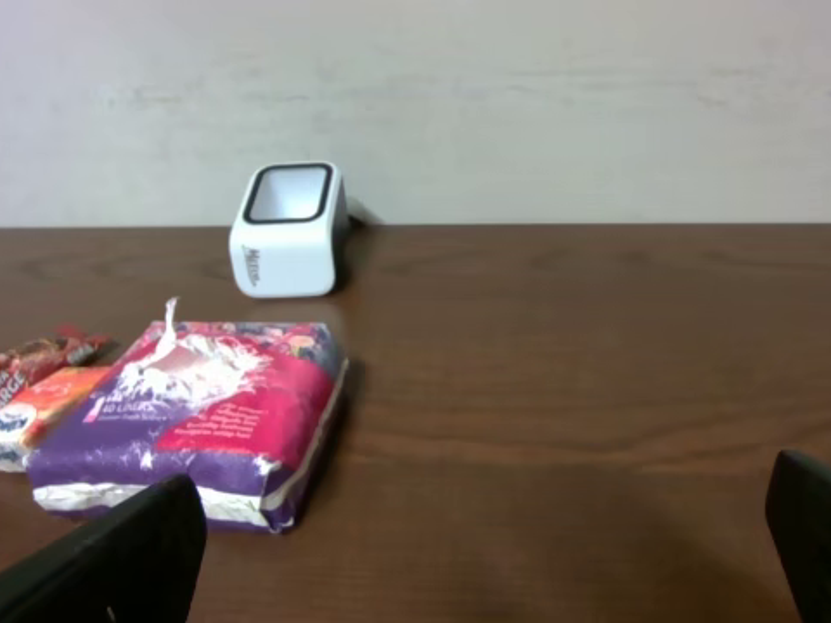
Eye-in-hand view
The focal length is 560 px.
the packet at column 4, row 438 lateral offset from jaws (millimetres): 264 left
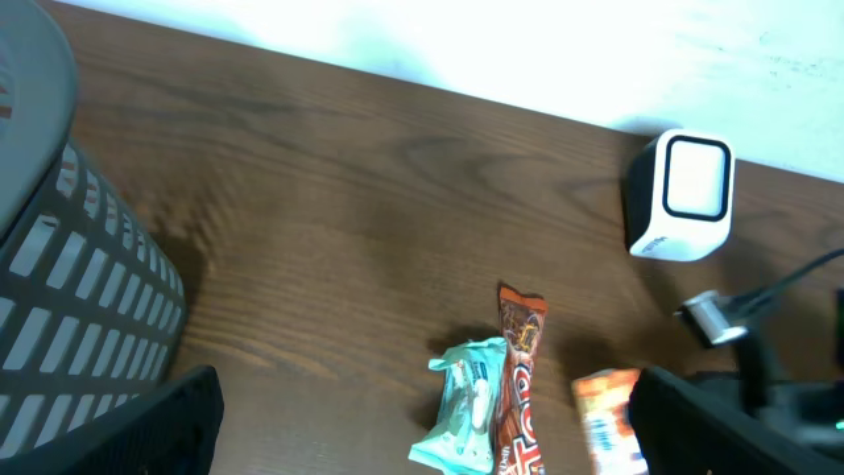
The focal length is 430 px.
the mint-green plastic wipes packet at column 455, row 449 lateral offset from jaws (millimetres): 25 right
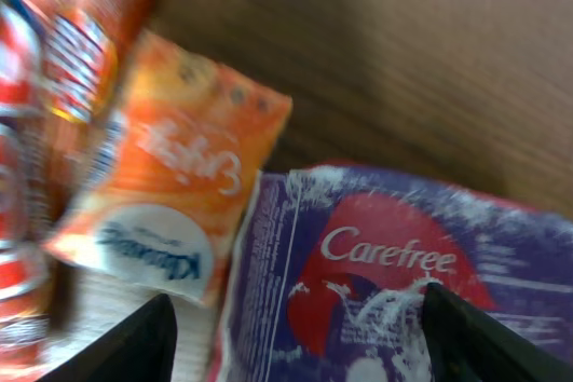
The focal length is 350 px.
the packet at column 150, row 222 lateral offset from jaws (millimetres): 39 left
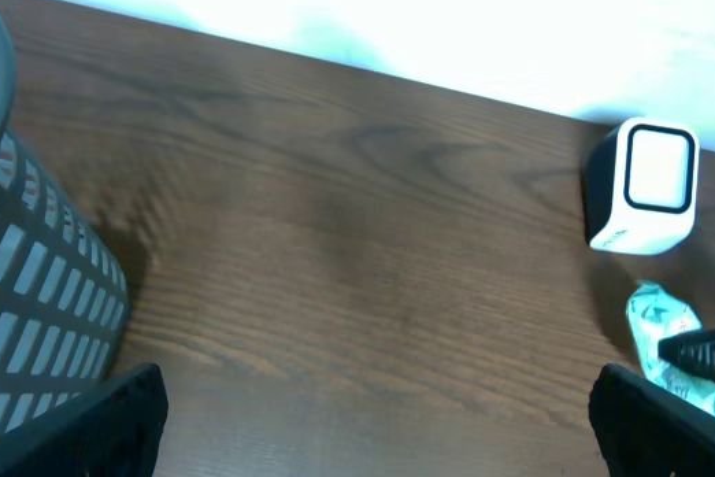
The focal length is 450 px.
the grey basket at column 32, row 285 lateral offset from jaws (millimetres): 176 left
